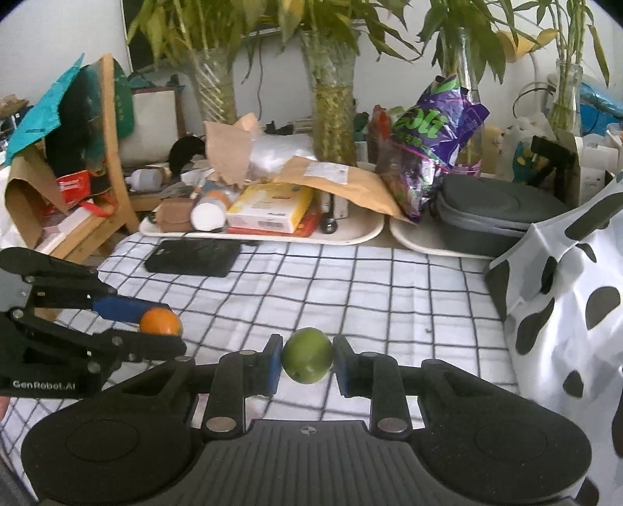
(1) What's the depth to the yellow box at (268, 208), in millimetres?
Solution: around 419 mm
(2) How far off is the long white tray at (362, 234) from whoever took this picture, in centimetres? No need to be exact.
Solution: around 39 cm
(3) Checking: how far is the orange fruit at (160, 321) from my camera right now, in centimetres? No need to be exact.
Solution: around 17 cm
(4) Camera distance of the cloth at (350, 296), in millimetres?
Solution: around 318 mm
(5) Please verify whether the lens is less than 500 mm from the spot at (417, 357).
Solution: yes
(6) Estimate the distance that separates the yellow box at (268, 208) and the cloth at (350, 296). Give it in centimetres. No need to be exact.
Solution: around 19 cm
